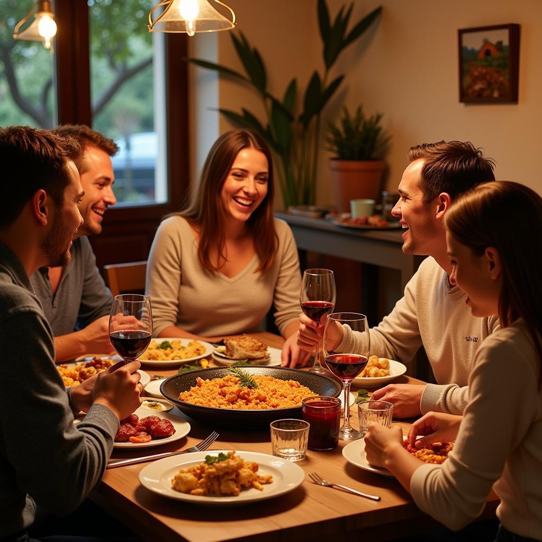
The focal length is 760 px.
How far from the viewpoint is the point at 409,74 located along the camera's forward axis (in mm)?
4035

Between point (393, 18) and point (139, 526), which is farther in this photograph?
point (393, 18)

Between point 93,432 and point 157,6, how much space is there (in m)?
1.19

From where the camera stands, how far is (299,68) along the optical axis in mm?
4711

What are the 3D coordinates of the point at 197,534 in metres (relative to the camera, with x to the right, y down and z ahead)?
(-0.12, 0.43, 1.25)

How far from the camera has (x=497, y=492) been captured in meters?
1.39

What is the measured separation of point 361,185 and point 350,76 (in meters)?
0.78

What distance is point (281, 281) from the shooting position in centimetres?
297

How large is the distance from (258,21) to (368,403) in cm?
336

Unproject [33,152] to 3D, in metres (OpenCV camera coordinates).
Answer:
(-0.45, -0.22, 1.44)

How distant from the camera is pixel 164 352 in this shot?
2252 mm

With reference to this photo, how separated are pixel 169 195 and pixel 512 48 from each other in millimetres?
2273

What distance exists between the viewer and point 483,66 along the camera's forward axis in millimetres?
3559

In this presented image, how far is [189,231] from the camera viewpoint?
2.90 meters

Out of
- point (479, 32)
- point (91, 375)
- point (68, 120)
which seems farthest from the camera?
point (68, 120)

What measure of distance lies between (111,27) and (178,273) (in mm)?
2175

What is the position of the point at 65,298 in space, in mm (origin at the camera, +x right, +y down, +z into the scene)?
(-712, 95, 2629)

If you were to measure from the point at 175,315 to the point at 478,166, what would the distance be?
1261 mm

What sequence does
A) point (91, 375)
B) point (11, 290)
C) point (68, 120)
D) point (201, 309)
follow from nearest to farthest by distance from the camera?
point (11, 290)
point (91, 375)
point (201, 309)
point (68, 120)

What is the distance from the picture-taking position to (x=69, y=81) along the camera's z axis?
429 cm

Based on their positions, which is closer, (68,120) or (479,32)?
(479,32)

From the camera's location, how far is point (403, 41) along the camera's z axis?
159 inches
